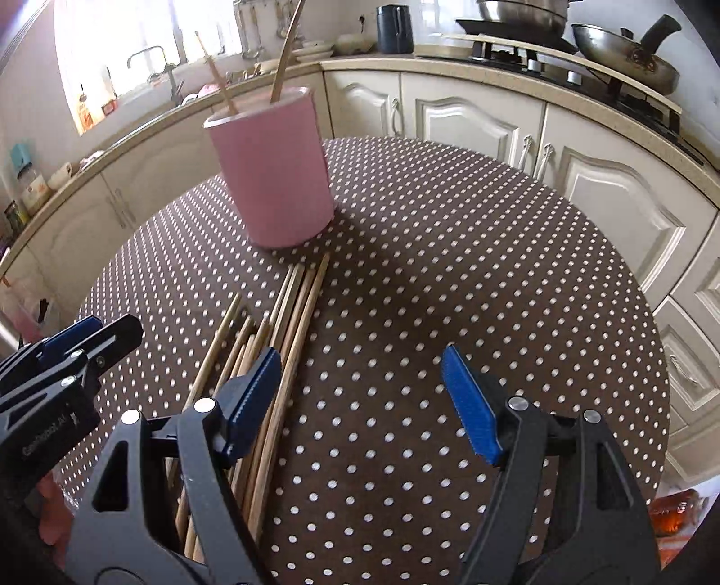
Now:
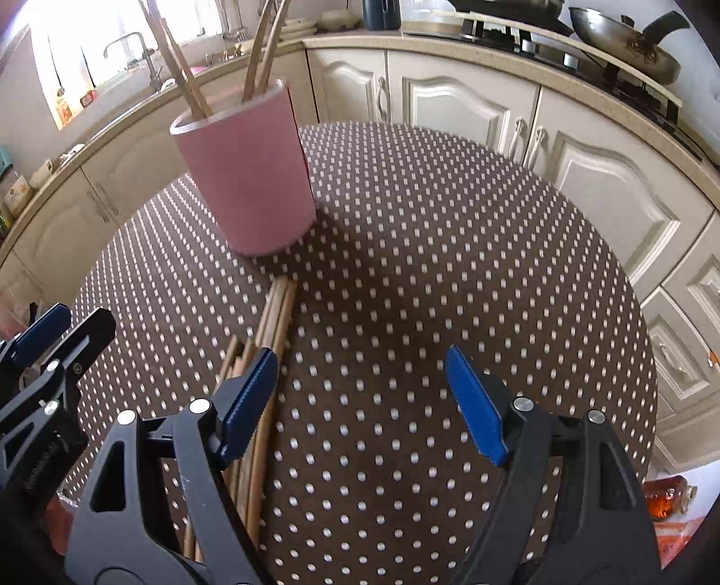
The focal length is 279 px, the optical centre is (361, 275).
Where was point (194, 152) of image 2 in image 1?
[225, 146]
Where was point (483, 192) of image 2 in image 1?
[491, 197]
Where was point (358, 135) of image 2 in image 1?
[374, 148]
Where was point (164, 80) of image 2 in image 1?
[185, 96]
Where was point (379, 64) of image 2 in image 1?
[393, 86]
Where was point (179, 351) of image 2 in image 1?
[194, 332]
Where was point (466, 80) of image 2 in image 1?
[476, 101]
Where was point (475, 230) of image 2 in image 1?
[483, 229]
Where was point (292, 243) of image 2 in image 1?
[310, 237]
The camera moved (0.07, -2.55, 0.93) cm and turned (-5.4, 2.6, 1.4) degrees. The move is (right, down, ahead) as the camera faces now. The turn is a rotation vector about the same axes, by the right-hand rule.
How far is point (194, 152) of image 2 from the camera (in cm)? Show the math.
Match in image 1: (225, 146)
Lens distortion: too large to triangulate
Estimated depth ≈ 13.2 cm
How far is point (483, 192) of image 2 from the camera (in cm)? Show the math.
Match in image 1: (491, 197)
Lens distortion: too large to triangulate
Estimated depth ≈ 22.7 cm
